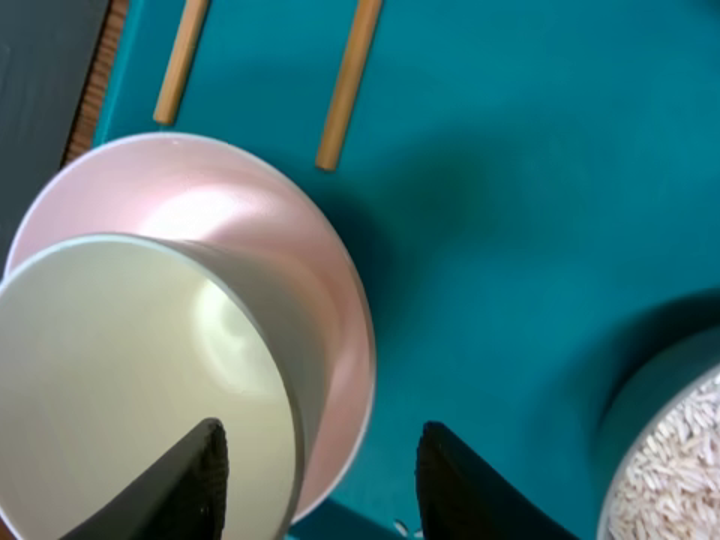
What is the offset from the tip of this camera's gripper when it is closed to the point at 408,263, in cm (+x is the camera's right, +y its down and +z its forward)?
(2.4, -3.7, 7.0)

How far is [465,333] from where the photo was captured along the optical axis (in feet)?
0.537

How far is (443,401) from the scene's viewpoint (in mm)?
167

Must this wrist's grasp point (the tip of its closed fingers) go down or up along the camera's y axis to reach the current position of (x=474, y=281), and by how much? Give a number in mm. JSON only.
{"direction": "up", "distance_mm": 31}

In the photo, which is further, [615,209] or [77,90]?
[77,90]

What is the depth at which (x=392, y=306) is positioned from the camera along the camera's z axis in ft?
0.548

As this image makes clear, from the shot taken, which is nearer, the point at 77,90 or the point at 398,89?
the point at 398,89

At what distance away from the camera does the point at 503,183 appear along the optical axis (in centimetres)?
15.7

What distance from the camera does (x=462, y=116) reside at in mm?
157

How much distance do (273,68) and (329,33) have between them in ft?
0.072

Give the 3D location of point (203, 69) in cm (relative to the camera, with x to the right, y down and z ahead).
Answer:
(-5.6, -7.2, 16.9)

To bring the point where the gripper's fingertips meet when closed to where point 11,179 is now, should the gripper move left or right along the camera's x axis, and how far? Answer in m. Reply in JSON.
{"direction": "left", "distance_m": 0.122}

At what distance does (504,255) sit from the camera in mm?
159

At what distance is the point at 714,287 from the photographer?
15.0cm

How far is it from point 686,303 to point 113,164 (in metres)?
0.173

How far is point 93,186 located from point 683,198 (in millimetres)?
173

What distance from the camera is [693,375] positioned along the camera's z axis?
133 millimetres

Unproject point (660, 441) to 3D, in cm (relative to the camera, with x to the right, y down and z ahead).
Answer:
(8.9, 5.1, 15.2)

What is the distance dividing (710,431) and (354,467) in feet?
0.358

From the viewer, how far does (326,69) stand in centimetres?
16.2

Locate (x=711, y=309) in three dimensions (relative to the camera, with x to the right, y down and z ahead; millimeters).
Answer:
(103, 12, 151)

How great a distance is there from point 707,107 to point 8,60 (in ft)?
0.719

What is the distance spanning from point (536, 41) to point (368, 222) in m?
0.075

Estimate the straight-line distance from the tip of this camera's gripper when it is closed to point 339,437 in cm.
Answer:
5.6
